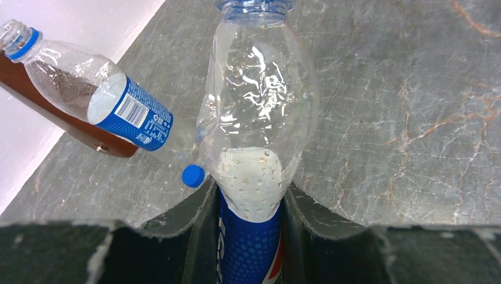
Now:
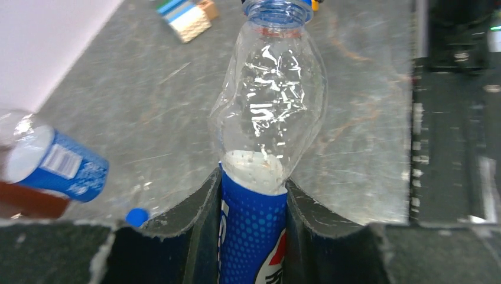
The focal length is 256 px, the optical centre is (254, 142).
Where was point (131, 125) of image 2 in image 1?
[200, 79]
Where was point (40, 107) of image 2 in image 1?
[126, 49]
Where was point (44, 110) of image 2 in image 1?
[128, 53]
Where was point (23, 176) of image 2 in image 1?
[98, 120]
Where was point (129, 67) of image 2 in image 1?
[206, 16]
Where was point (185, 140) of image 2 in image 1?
hidden
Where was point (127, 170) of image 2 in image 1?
[191, 125]
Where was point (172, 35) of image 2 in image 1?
out of view
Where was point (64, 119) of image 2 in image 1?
[143, 63]
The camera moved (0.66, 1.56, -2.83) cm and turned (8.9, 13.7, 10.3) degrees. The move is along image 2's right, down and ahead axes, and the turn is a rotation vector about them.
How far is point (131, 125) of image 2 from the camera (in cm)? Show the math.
Match in image 1: (200, 79)
Lens distortion: small
Without the rotation = (200, 79) rotated by (-8.9, -13.7, -10.3) degrees = (126, 133)
Parallax in y = 133 - 125 = 8 px, too small to triangulate
Estimated depth ~ 44.1 cm
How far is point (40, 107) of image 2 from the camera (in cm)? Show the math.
Match in image 1: (126, 49)
Lens distortion: small
Without the rotation = (126, 49) rotated by (-8.9, -13.7, -10.3) degrees = (31, 113)
Parallax in x = 31 - 40 = -9 px, too small to triangulate
Estimated depth ~ 55.3 cm
